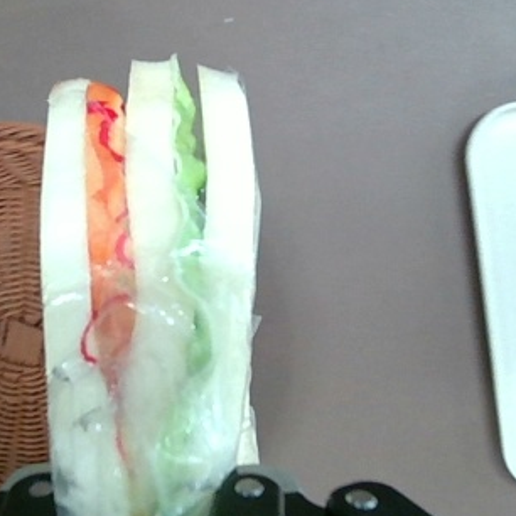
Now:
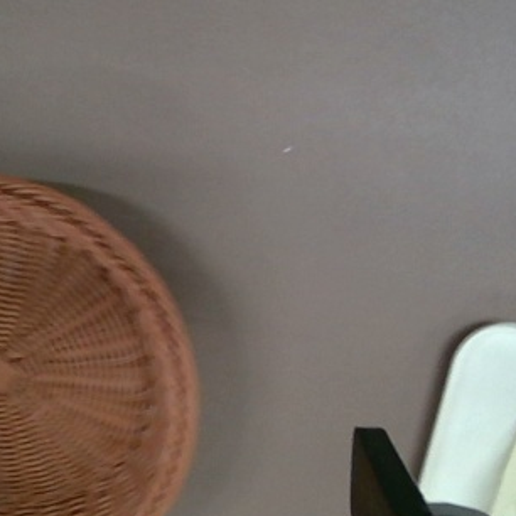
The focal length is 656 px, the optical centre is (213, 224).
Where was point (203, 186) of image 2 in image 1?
hidden
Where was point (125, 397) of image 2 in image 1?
hidden
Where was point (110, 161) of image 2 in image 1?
hidden
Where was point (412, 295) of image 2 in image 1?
[401, 117]
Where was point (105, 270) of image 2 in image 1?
hidden
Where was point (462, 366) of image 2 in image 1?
[478, 167]
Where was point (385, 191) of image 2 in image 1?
[335, 24]
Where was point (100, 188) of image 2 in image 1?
hidden
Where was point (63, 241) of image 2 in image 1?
hidden
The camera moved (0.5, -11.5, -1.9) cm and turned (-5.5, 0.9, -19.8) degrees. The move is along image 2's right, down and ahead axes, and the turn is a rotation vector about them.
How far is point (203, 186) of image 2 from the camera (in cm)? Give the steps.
In image 1: hidden, so can't triangulate
Depth ~ 44.7 cm
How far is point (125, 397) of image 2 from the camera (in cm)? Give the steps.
In image 1: hidden, so can't triangulate
Depth ~ 46.0 cm
